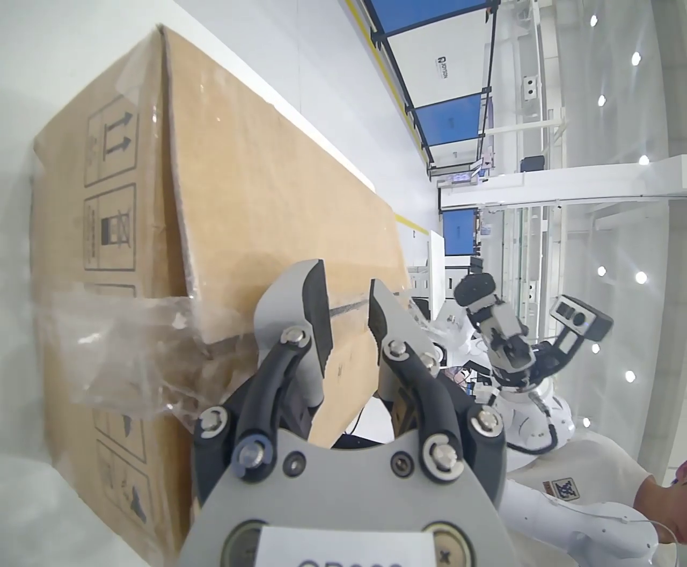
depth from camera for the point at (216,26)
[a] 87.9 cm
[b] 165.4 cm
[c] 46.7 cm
[a] 87.9 cm

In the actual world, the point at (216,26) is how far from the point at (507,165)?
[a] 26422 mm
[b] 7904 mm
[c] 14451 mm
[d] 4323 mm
[b] 7904 mm

